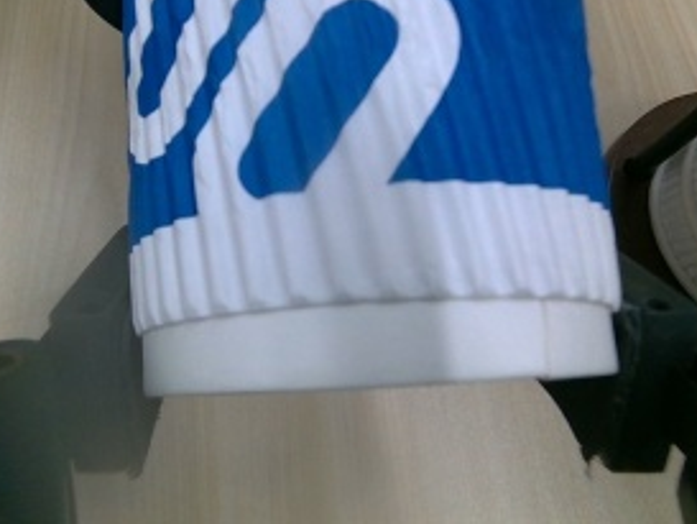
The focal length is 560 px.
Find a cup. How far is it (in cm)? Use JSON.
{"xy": [356, 129], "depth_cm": 5.5}
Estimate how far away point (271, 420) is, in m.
0.161
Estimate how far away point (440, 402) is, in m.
0.164
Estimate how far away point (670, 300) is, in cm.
7.1
